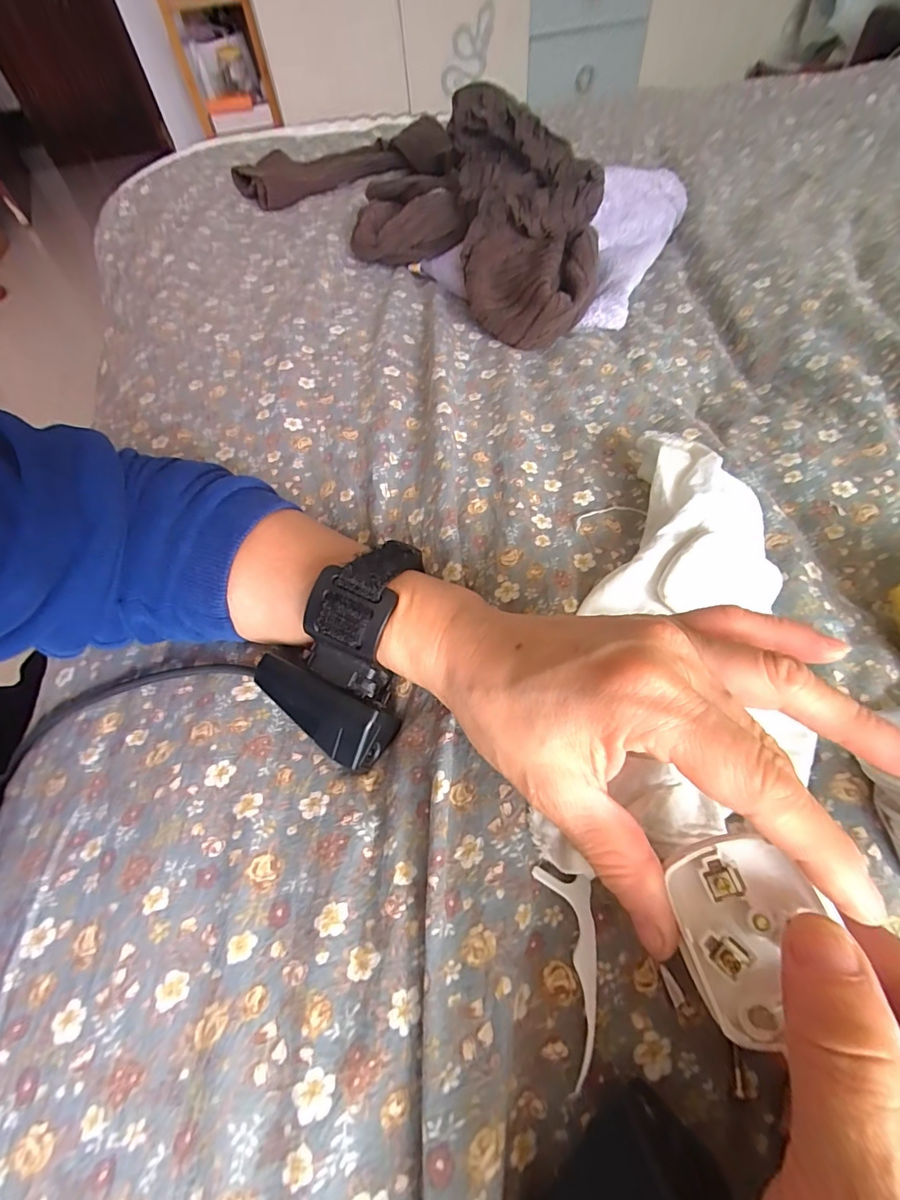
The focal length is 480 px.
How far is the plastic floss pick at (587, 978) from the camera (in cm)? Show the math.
Edge pixels: (535, 864), (579, 1094)
Physical span ≈ 8.3 cm
Span in the image = √((579 - 535)² + (1094 - 864)²) = 234 px
Distance = focal length · physical span / span in the image = 480 · 8.3 / 234 = 17.0 cm
